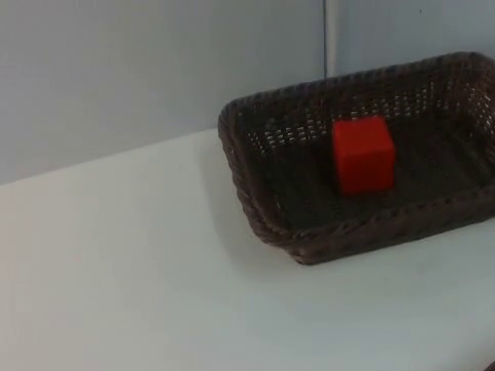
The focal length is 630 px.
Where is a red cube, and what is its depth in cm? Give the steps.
Position in the image: (363, 146)
Opposite edges: (360, 119), (369, 190)
Size in the image = √((369 - 360)² + (190 - 119)²) = 72 px
Real size ≈ 6.6 cm
Distance = focal length · real size / size in the image = 630 · 6.6 / 72 = 57.8 cm
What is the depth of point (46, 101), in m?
0.59
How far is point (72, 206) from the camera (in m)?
0.62
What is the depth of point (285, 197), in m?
0.60
